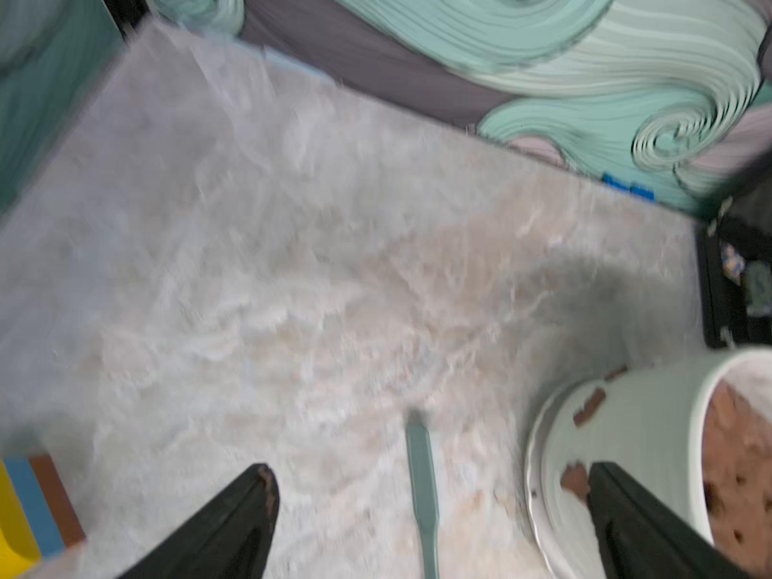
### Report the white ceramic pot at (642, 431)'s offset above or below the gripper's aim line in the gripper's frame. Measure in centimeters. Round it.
Down 9 cm.

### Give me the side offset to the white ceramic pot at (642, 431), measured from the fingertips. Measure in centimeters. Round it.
Right 14 cm.

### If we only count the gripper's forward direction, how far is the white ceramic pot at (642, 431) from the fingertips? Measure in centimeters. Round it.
10 cm.

